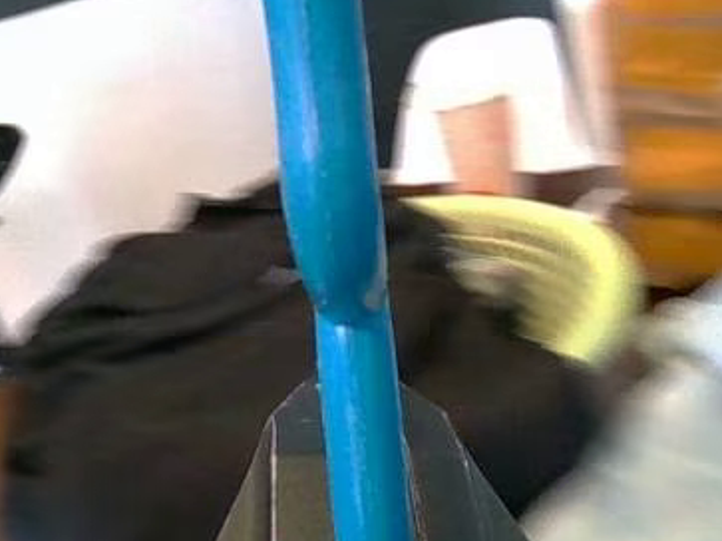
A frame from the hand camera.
1. How far off is point (458, 164) from whoever took this picture in inches?
26.4 inches
2. Quick one: depth of point (663, 454) in inches?
12.6 inches
3. Tell me: point (370, 255) or point (301, 462), which is nearer the camera?
Point (370, 255)
4. At what distance from the camera does point (305, 436) appear in inches?
3.4 inches
5. Range to point (213, 319) in inches?
13.9 inches
6. Point (301, 462) and point (370, 255): distance in inches?
1.2 inches
